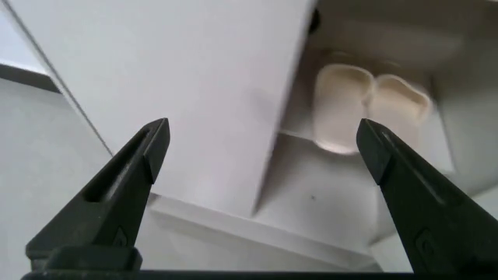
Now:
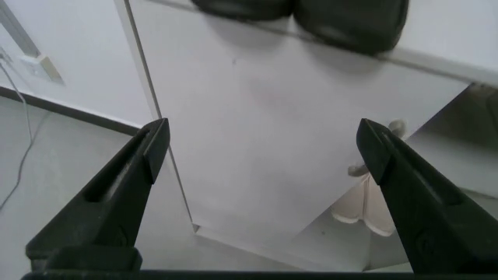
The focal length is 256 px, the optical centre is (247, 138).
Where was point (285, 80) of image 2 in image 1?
out of view
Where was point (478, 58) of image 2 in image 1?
out of view
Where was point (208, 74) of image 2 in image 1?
out of view
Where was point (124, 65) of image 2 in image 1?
out of view
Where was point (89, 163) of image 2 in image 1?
[25, 133]
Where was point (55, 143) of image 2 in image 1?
out of view
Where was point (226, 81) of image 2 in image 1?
out of view
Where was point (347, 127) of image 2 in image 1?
out of view
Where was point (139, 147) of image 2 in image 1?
on the gripper
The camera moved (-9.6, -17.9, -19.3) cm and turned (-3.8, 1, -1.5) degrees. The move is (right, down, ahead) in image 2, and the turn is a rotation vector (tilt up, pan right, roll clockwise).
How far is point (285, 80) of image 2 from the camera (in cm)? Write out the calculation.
Match in image 1: out of view, so can't triangulate
Depth ≈ 23.8 cm
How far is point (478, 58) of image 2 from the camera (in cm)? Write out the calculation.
Match in image 1: out of view, so can't triangulate
Depth ≈ 18.3 cm
